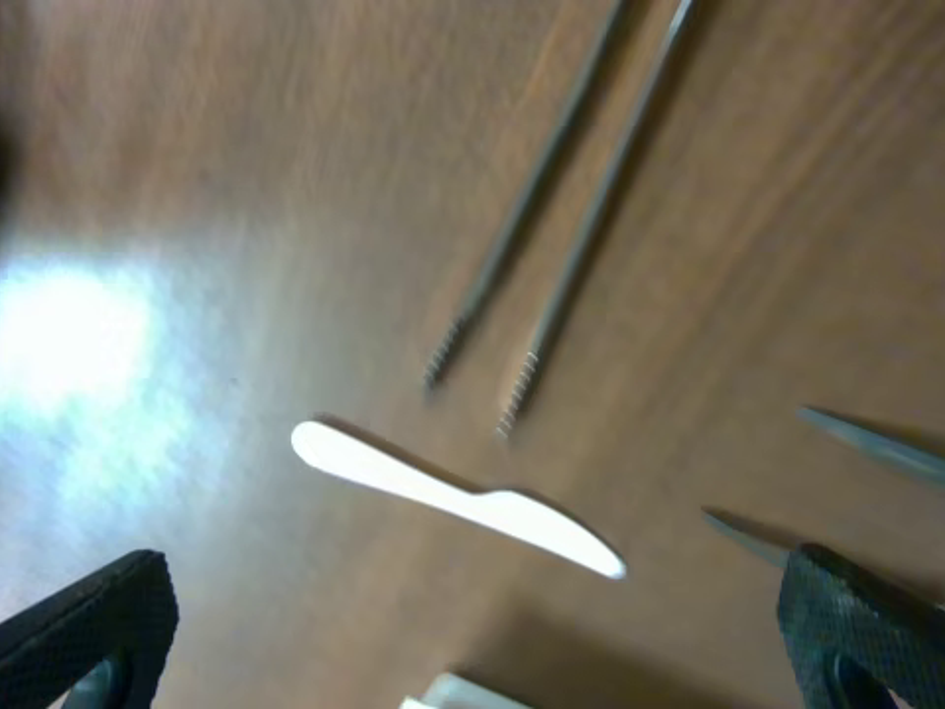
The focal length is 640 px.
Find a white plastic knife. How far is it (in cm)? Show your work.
Pixel: (329, 450)
Edges: (292, 434), (615, 554)
Apparent size = sqrt((615 - 292)**2 + (554 - 434)**2) = 345 px
True size ~ 17.2 cm
Depth = focal length * true size / apparent size = 640 * 17.2 / 345 = 31.9 cm
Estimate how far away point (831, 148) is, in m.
0.24
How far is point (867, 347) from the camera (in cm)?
26.9
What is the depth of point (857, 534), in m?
0.30
